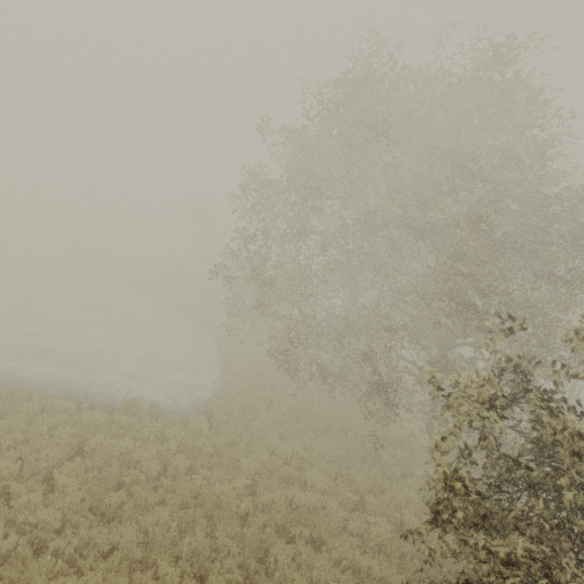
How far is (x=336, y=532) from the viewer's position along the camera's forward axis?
1009 cm

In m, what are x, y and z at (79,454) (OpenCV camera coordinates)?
(-5.29, 3.99, 10.41)

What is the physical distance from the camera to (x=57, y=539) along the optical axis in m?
7.27

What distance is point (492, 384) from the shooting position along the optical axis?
6.33m

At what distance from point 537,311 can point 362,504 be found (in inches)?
284

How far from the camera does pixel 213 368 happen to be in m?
21.4

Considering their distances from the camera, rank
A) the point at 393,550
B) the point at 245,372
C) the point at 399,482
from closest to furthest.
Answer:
the point at 393,550 < the point at 399,482 < the point at 245,372

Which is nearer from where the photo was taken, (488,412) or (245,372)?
(488,412)

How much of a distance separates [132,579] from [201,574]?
58.1 inches

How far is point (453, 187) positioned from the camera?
1492 cm

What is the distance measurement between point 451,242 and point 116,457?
11876 millimetres

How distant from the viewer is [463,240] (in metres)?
13.9

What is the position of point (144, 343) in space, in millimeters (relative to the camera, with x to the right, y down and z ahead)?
(-8320, 2831, 23184)

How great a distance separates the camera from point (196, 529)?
27.8 ft

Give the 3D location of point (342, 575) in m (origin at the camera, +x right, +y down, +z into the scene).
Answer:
(0.89, 5.30, 8.71)

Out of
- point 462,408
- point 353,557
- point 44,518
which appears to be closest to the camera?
point 462,408

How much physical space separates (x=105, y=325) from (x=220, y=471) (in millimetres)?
17027

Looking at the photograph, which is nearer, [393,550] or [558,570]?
[558,570]

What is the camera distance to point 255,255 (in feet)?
55.2

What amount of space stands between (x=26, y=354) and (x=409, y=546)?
1458cm

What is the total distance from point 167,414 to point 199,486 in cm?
463

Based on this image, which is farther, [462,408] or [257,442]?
[257,442]
